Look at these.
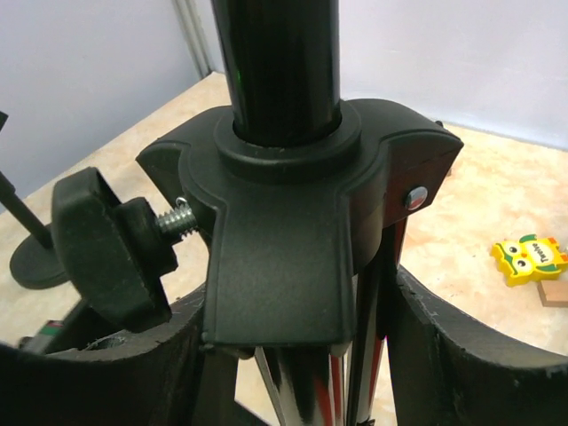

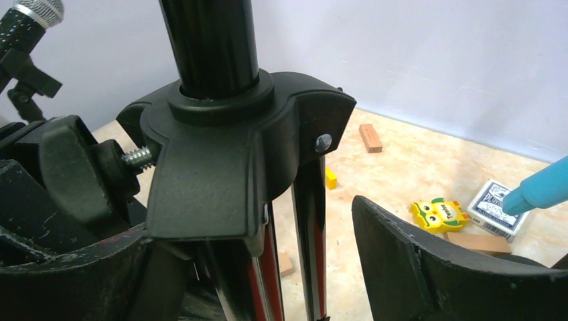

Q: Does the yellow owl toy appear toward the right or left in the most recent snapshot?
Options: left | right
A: right
